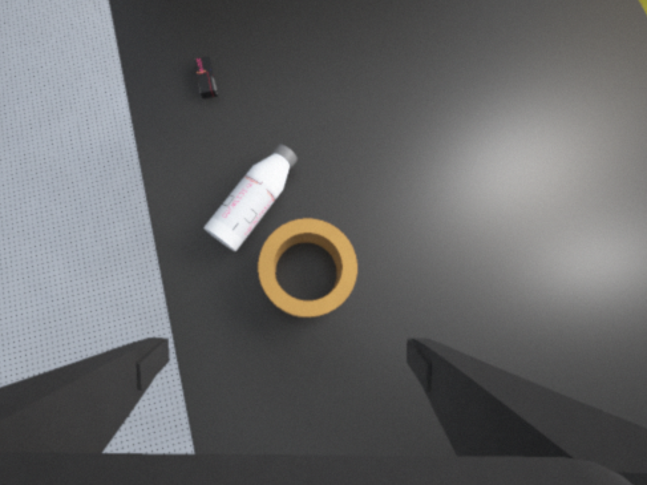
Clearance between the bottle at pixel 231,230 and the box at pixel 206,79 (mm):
120
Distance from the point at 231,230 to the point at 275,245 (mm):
53
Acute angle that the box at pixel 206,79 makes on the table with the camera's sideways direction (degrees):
76
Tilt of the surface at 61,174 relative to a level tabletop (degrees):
0
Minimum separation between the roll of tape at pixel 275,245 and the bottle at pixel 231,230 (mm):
27
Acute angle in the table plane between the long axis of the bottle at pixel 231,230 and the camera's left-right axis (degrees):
56
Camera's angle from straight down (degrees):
14
